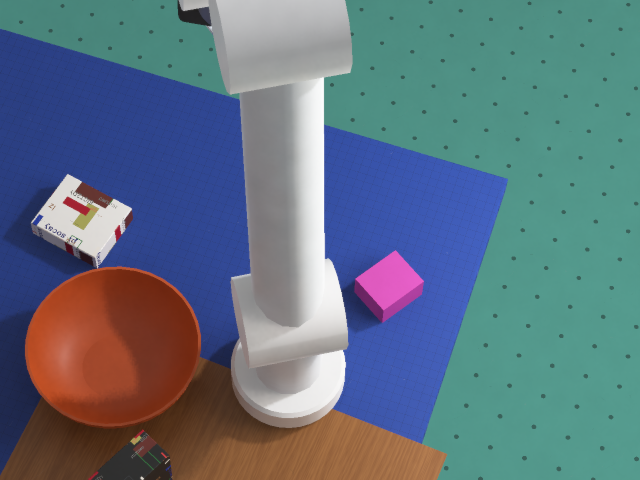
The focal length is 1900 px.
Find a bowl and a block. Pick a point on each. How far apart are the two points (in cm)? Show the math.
Bowl: at (113, 347), depth ~ 205.0 cm
Block: at (388, 286), depth ~ 206.1 cm
Difference across the image ~ 30.4 cm
Depth difference = 206.1 - 205.0 = 1.1 cm
Distance = sqrt(difference across the image**2 + depth difference**2) = sqrt(30.4**2 + 1.1**2) = 30.4 cm
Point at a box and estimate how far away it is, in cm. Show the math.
Position in the image: (82, 221)
Edges: (47, 201), (117, 240)
Span in pixels = sqrt((117 - 47)**2 + (240 - 201)**2) = 80 px
Actual span ~ 9.0 cm
Depth = focal length * actual span / span in pixels = 1900 * 9.0 / 80 = 213.8 cm
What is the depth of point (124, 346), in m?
2.051
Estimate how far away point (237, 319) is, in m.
1.923
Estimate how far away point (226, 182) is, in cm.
215.4
